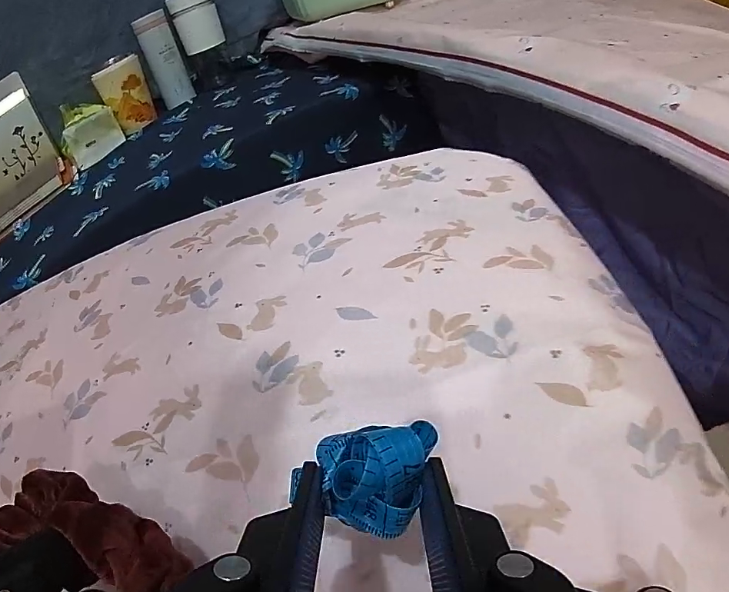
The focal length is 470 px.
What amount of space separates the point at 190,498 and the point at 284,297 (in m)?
0.12

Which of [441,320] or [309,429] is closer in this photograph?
[309,429]

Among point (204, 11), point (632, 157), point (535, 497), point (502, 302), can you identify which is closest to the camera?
point (535, 497)

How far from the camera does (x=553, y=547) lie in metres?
0.13

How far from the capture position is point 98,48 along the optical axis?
2.197 feet

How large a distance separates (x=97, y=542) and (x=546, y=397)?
0.17m

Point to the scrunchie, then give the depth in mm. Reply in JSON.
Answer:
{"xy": [61, 497], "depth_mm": 132}

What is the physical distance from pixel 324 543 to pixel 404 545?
28 millimetres

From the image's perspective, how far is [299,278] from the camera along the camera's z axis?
0.853 ft

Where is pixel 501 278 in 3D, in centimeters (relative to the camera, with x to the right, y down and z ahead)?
(6.5, -0.9, 22.0)

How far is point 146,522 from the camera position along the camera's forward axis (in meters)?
0.14

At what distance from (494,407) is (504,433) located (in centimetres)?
1.2

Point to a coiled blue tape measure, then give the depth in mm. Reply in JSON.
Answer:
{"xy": [374, 450], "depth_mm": 109}

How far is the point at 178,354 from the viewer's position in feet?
0.78

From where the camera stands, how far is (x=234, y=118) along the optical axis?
62.0 centimetres

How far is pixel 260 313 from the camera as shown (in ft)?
0.81

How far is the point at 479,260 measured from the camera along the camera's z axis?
23.3 cm

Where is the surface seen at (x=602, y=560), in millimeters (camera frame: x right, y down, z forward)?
(76, 81, 120)
